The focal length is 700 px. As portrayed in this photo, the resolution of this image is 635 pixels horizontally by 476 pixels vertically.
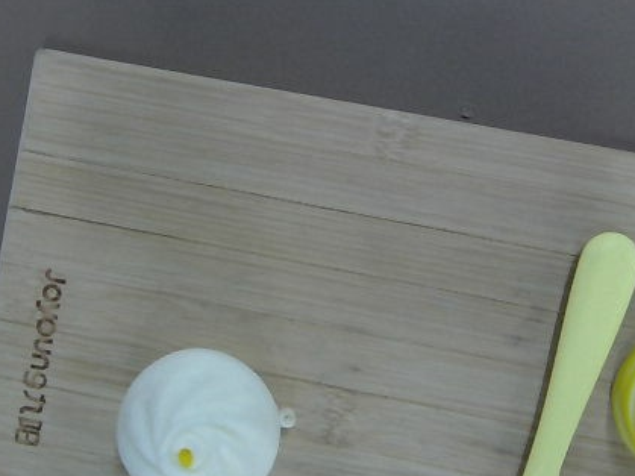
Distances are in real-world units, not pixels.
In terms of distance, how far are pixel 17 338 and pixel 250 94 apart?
0.439 ft

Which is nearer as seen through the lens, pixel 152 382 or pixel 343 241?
pixel 152 382

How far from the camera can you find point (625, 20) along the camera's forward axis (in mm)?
278

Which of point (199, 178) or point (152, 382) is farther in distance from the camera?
point (199, 178)

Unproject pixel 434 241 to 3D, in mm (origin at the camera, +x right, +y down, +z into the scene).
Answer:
(45, 1, 270)

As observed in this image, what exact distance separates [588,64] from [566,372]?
12.1 cm

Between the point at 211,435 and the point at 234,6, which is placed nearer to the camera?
the point at 211,435

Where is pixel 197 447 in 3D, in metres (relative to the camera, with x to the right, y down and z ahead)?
(-0.041, 0.071, 0.240)

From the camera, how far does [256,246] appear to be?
273mm

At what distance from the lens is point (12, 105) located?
286 millimetres

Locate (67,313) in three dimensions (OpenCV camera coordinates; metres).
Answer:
(-0.099, 0.030, 0.276)

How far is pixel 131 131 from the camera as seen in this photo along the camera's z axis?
0.893 feet

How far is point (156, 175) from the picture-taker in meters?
0.273

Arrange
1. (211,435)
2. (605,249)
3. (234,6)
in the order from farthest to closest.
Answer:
(234,6) → (605,249) → (211,435)

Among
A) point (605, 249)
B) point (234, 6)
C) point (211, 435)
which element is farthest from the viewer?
point (234, 6)

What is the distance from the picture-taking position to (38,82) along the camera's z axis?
0.894ft

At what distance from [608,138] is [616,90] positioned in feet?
0.064

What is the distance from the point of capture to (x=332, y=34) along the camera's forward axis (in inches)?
11.08

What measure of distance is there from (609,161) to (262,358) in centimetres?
15.2

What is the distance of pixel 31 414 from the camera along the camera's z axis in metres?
0.278

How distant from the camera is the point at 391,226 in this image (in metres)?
0.271

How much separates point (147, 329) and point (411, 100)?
0.457 feet

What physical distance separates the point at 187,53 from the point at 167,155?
0.045 metres
